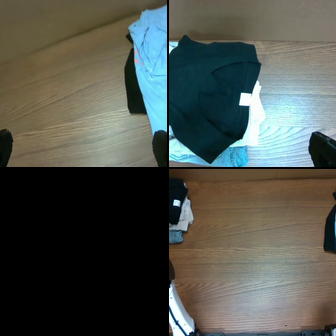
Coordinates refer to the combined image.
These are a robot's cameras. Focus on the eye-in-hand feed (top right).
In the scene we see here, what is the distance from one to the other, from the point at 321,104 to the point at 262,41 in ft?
0.823

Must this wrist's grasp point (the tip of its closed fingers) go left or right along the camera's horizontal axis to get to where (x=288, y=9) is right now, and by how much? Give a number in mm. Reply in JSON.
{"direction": "right", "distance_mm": 84}

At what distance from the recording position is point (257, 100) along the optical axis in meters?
0.395

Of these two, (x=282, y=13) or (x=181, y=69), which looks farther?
(x=282, y=13)

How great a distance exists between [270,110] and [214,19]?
0.274m

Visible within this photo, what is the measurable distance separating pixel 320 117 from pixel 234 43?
0.300 m

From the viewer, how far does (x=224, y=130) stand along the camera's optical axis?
0.303m

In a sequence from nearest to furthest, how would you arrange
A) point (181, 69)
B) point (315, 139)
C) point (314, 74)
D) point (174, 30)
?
point (315, 139)
point (181, 69)
point (174, 30)
point (314, 74)

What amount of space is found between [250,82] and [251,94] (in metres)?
0.025

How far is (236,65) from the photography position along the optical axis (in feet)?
1.091

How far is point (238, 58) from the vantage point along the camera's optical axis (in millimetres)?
331

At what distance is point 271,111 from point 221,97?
0.538 feet

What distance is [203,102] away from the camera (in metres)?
0.298

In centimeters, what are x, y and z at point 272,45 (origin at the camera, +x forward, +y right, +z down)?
(47.1, 6.1, -11.6)

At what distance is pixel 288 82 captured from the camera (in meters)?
0.443

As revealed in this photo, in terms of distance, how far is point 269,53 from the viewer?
0.464m

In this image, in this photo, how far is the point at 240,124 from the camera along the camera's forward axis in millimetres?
313

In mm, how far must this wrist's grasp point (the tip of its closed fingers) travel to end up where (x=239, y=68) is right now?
247

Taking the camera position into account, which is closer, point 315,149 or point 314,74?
point 315,149

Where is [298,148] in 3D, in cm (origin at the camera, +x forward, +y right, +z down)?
(39.8, 11.7, 16.8)

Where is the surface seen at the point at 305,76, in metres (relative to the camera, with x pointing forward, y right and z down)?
(0.451, 0.151, -0.019)

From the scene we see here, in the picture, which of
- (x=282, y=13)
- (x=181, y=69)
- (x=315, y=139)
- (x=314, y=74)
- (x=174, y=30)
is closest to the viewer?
(x=315, y=139)

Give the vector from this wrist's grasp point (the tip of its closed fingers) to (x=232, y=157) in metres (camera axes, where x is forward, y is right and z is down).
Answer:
(0.254, -0.037, 0.139)

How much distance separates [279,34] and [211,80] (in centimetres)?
24.0

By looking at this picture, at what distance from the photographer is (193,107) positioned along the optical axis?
0.292 m

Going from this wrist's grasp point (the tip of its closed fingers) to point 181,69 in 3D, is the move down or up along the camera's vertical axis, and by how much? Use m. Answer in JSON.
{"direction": "up", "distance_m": 0.063}

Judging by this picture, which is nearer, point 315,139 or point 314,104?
point 315,139
